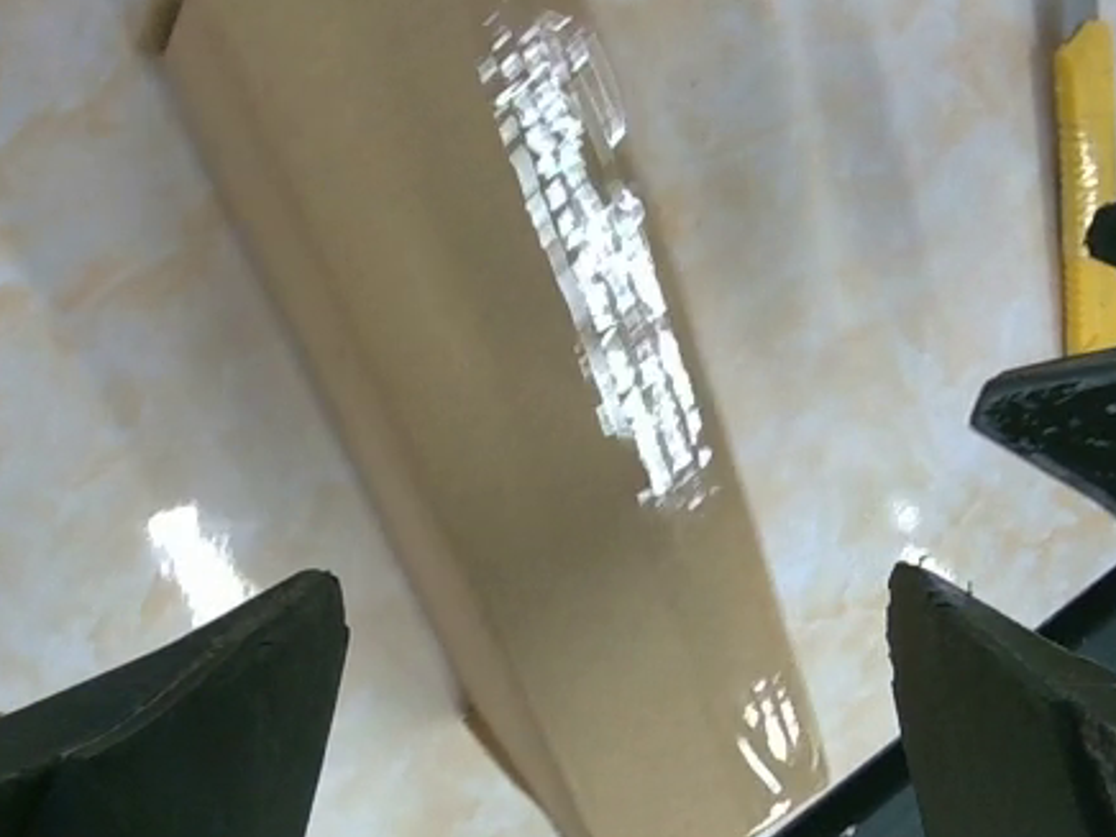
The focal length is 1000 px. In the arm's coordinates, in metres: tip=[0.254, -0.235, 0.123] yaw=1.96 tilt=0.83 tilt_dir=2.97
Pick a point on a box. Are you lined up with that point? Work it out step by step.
Box: at (390, 67)
Spot straight below the gripper: (554, 564)
Offset right in the image ~ -0.025 m
Offset up in the image ~ 0.075 m
Image right, in the arm's axes = (cos(yaw), sin(yaw)) = (cos(1.96), sin(1.96)) = (-0.379, 0.925)
Image up, in the arm's axes = (-sin(yaw), cos(yaw)) = (-0.925, -0.379)
Move = offset right * image right + offset up * image up = -0.025 * (-0.379, 0.925) + 0.075 * (-0.925, -0.379) = (-0.060, -0.052) m
Goal = tip + move = (0.254, -0.235) + (-0.060, -0.052) = (0.194, -0.287) m
Length of the move = sqrt((-0.060)**2 + (-0.052)**2) = 0.079 m
Lined up (within 0.02 m)? 0.079 >= 0.02, so no
